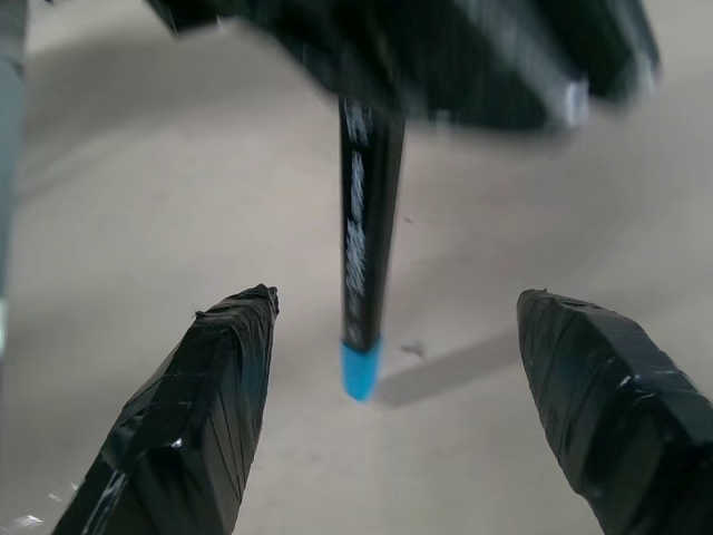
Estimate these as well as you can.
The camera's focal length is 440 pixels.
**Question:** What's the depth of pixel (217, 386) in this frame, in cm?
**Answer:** It's 6.5 centimeters away.

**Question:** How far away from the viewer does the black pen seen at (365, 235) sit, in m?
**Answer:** 0.096 meters or so.

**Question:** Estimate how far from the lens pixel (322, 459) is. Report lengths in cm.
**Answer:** Depth: 15.0 centimeters.

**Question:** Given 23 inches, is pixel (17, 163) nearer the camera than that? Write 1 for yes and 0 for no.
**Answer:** 1

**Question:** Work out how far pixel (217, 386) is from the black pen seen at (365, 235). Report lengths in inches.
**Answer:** Around 1.8 inches.

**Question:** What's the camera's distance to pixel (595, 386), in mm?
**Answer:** Around 69 millimeters.

